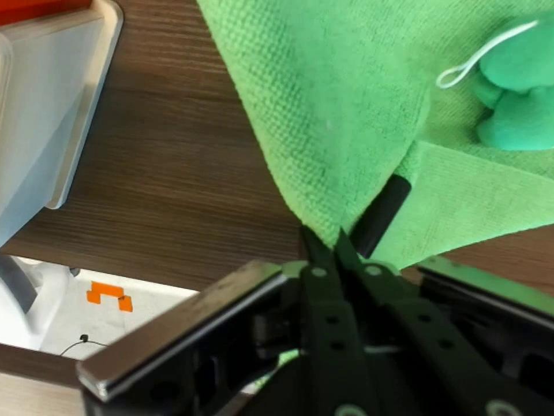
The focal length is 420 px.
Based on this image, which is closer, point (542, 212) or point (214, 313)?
point (214, 313)

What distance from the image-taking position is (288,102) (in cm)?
14.8

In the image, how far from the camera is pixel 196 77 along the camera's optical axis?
255mm

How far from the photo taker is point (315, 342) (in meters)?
0.090

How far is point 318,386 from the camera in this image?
0.074 meters

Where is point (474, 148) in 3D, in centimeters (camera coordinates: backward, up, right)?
(-24.8, 3.4, 11.2)

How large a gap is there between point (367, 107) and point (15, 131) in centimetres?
17.7

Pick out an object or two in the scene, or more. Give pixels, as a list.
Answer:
- cloth [347, 103]

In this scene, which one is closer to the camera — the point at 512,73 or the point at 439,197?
the point at 512,73

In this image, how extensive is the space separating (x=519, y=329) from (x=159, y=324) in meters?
0.087

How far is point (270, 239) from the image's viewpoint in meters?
0.306

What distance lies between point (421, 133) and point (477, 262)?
0.105m

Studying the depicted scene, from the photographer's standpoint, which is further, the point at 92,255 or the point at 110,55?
the point at 92,255

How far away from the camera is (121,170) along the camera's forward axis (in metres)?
0.293

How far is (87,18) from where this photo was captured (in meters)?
0.217

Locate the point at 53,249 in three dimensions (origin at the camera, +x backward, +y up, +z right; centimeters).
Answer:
(-33.6, -3.4, -18.2)

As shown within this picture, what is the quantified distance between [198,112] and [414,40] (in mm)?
131

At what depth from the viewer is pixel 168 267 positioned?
331 millimetres
